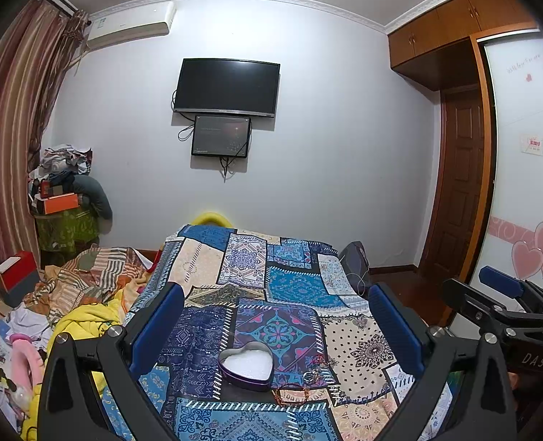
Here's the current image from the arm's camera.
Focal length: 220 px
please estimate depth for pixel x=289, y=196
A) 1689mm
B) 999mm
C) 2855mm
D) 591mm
A)
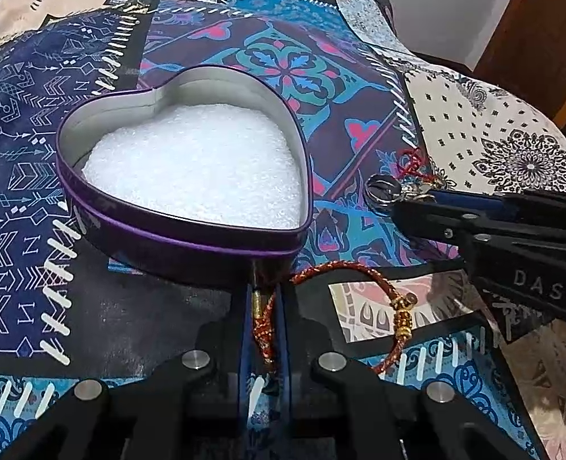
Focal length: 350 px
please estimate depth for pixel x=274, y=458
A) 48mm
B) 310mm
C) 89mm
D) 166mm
C)
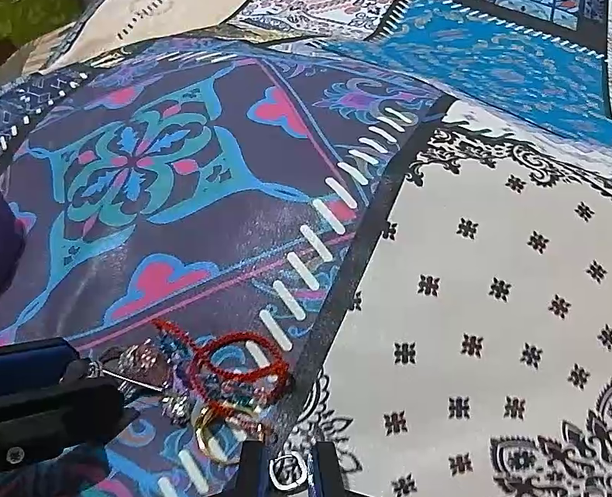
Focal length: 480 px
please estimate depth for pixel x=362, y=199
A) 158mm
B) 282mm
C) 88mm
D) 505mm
A)
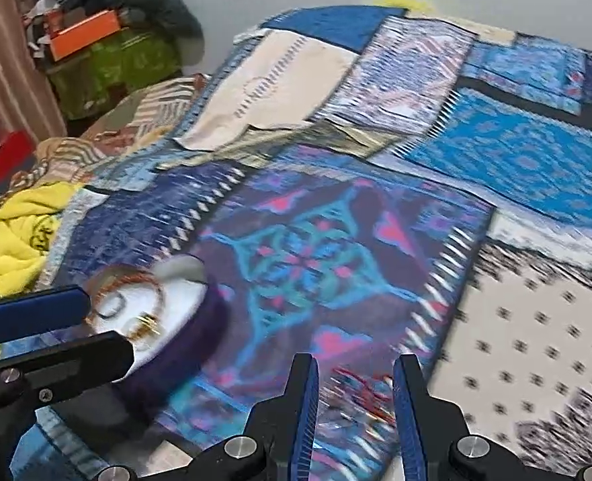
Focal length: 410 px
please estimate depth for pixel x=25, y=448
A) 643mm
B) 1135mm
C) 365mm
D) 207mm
D)
